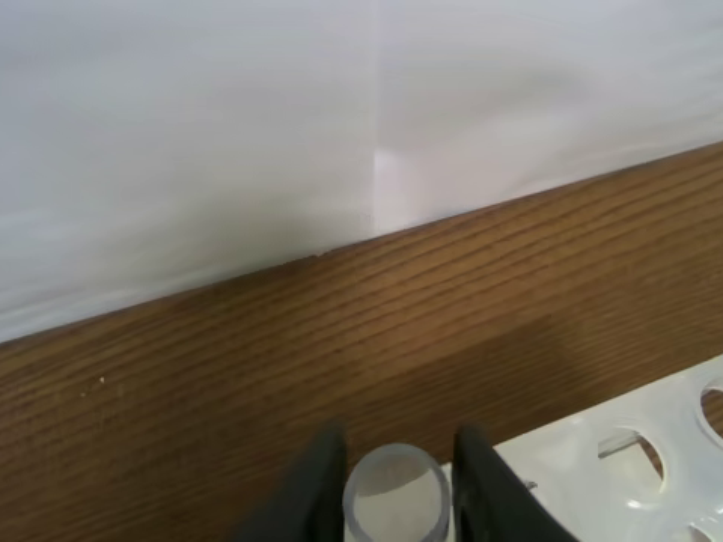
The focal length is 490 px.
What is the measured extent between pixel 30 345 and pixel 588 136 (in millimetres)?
310

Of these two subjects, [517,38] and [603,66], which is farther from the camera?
[603,66]

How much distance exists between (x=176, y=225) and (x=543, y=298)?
18.2 cm

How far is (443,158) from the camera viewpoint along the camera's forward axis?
0.24 metres

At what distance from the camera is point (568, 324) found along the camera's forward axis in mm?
238

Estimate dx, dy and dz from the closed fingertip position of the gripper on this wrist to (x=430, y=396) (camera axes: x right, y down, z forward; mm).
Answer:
(24, 21, 122)

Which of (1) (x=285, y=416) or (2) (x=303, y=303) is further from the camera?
(2) (x=303, y=303)

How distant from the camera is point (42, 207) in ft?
0.66

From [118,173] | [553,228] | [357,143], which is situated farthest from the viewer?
[553,228]

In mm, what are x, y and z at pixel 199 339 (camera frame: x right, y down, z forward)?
(-79, 34, 244)

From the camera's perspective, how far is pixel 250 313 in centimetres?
25.0

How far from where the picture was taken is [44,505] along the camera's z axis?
20.6 centimetres

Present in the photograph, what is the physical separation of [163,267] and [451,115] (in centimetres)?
15.7

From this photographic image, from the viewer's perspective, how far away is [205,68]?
176 millimetres

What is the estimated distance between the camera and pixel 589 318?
0.783 ft

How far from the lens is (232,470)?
0.21 meters

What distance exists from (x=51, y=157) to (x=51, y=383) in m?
0.11

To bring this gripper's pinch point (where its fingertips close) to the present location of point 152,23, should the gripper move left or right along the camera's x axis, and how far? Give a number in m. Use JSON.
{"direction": "left", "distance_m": 0.073}

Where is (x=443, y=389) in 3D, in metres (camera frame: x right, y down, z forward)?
(0.038, 0.054, 0.221)

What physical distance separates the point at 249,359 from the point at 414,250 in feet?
0.34

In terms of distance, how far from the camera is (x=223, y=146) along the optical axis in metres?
0.20

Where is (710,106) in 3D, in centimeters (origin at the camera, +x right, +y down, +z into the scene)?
(21.0, -9.9, 27.8)

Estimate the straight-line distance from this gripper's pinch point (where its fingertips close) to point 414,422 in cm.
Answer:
12.2

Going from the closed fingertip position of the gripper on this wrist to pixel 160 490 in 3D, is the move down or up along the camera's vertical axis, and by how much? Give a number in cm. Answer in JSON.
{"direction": "down", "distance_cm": 5.4}

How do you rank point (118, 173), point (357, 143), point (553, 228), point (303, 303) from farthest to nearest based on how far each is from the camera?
point (553, 228) → point (303, 303) → point (357, 143) → point (118, 173)

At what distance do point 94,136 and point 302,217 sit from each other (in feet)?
0.31

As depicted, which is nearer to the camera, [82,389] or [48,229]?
[48,229]
